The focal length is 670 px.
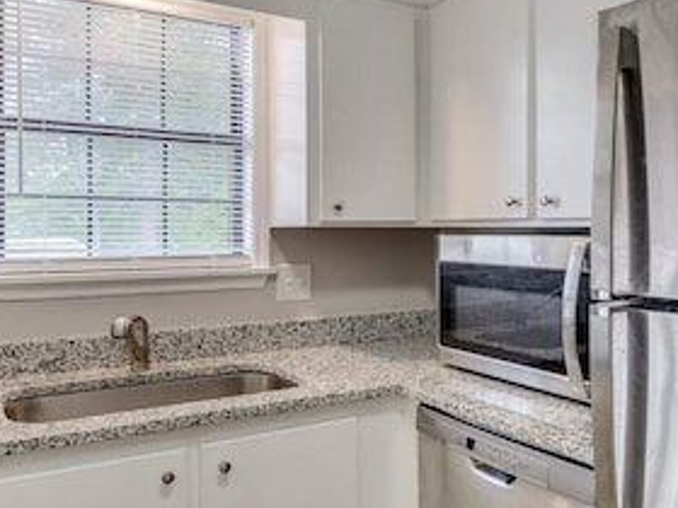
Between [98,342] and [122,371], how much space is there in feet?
0.39

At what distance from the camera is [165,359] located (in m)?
2.15

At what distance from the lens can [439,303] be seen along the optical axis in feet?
6.61

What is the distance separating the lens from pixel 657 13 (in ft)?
3.21

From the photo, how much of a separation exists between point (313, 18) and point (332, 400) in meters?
1.22

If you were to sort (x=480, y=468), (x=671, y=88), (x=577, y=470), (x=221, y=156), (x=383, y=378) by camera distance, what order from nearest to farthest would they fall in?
(x=671, y=88) → (x=577, y=470) → (x=480, y=468) → (x=383, y=378) → (x=221, y=156)

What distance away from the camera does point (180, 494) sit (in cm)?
159

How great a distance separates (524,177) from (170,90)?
1.13 meters

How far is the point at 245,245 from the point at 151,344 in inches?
17.8

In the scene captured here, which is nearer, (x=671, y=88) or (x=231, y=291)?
(x=671, y=88)

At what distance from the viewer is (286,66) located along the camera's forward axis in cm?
223

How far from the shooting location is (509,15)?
198cm

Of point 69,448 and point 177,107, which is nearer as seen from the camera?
point 69,448

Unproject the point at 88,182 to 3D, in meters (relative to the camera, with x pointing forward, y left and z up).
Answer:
(2.05, 0.74, 0.21)

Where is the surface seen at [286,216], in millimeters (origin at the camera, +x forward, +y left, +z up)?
(2247, 168, 126)

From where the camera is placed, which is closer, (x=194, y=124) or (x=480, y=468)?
(x=480, y=468)

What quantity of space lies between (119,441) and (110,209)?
0.82m

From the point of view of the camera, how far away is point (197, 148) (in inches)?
87.4

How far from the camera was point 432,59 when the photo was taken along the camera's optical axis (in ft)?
7.61

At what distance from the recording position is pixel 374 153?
7.48 ft

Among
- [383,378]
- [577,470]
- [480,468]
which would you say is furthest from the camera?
[383,378]

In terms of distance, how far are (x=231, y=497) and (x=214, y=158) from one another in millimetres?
1098

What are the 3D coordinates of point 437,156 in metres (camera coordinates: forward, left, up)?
(2.28, -0.34, 0.34)
